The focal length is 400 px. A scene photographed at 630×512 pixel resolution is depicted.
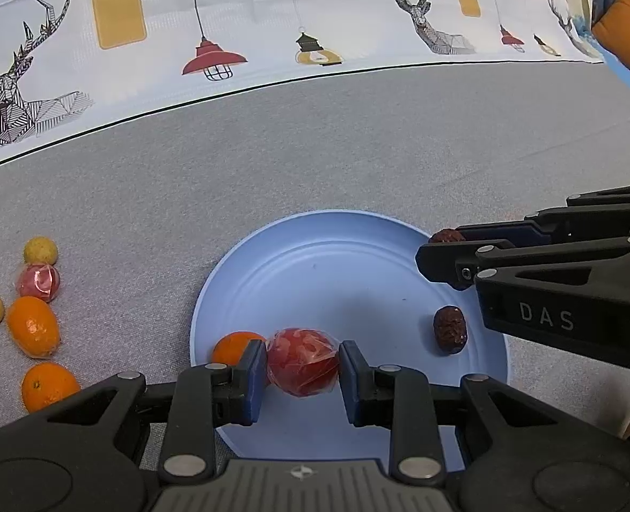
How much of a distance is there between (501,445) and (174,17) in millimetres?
521

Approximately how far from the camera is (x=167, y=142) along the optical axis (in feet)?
1.15

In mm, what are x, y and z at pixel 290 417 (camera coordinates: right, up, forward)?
(-14, -94, 218)

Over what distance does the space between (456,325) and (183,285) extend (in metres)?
0.19

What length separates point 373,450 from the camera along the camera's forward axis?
0.694 feet

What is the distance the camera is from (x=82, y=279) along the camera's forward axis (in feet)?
0.83

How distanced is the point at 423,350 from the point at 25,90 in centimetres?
48.5

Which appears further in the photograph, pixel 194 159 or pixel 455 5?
pixel 455 5

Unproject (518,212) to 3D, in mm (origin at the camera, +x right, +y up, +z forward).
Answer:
(201, 43, 357)

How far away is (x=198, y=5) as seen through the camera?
416 mm

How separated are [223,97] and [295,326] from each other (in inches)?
10.92

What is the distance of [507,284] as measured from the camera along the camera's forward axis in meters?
0.11

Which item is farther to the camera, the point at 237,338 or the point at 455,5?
the point at 455,5

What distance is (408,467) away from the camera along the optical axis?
61 millimetres

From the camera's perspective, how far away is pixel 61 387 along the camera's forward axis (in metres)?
0.18

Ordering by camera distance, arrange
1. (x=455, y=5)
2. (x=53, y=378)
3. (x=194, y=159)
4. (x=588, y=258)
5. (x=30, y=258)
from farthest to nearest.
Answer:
(x=455, y=5)
(x=194, y=159)
(x=30, y=258)
(x=53, y=378)
(x=588, y=258)

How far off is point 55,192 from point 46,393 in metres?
0.20

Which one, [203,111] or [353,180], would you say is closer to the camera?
[353,180]

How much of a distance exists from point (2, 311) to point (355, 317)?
0.25 m

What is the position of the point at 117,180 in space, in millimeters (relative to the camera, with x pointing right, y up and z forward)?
(-172, 66, 313)

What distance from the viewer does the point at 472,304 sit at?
270mm

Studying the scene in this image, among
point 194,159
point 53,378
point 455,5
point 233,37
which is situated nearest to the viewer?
point 53,378

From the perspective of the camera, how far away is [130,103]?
37.8 cm
